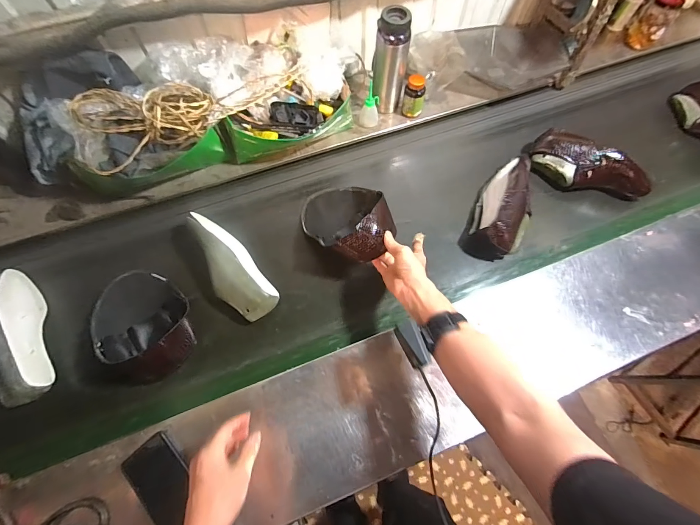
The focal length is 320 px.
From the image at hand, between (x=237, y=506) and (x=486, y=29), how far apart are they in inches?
48.89

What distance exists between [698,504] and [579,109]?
1.355 metres

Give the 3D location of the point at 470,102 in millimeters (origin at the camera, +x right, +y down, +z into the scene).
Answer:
(341, -452, 916)

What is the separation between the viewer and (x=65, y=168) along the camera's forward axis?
714 mm

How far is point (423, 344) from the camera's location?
1.569 ft

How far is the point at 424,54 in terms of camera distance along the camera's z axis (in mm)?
878

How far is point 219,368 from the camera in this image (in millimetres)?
632

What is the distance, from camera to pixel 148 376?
23.63 inches

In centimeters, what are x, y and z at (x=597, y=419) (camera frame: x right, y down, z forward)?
(93.9, 59.7, 123.2)

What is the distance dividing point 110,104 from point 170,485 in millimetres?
717

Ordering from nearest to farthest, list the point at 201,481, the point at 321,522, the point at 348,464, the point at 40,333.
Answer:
1. the point at 201,481
2. the point at 348,464
3. the point at 40,333
4. the point at 321,522

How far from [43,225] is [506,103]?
4.201 feet

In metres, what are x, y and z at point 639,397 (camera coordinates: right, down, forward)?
(1.057, 0.495, 1.187)

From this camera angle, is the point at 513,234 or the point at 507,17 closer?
the point at 513,234

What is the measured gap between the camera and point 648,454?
1142 mm

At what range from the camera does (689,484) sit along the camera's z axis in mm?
1084

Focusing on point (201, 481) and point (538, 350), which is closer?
point (201, 481)

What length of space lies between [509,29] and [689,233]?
0.704 metres

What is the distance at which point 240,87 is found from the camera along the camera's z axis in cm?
73.8

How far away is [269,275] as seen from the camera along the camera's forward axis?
0.712m

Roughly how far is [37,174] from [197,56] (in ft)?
1.456

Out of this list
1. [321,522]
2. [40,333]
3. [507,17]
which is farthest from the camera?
[321,522]

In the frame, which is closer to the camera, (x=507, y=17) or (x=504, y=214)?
(x=504, y=214)
